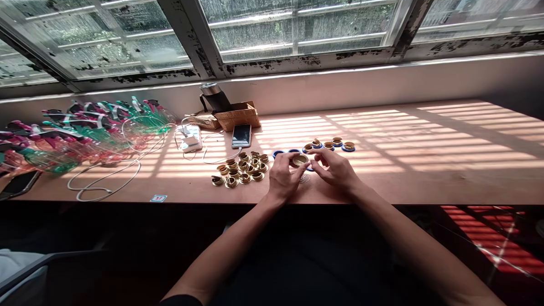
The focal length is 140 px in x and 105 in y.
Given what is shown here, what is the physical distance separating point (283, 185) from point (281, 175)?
3.3 cm

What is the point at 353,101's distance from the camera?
26.52 inches

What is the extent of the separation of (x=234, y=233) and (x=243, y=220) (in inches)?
1.27

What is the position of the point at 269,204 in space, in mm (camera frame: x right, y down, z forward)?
(-5, 153, 323)

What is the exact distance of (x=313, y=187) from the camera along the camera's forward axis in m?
0.387

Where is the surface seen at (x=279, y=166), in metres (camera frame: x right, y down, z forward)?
(0.018, 0.041, 0.341)

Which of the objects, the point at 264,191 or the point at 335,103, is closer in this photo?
the point at 264,191

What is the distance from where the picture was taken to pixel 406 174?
0.379 metres

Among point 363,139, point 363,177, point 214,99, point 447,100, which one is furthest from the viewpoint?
point 447,100

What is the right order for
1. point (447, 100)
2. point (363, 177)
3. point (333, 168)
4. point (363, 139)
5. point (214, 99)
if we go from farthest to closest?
1. point (447, 100)
2. point (214, 99)
3. point (363, 139)
4. point (363, 177)
5. point (333, 168)

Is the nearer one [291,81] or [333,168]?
[333,168]

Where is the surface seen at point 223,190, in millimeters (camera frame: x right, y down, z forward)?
(-141, 145, 429)

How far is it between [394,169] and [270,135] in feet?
1.473

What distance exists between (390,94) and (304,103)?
15.41 inches

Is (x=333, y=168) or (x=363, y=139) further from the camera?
(x=363, y=139)

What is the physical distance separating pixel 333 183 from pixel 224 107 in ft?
1.834

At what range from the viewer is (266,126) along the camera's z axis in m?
0.680

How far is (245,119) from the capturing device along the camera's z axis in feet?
2.078

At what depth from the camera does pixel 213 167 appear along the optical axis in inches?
19.99

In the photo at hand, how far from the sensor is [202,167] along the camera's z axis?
1.693 feet

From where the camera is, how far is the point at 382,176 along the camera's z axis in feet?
1.258

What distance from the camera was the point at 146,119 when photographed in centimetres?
75.5

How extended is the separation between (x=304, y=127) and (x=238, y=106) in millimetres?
308
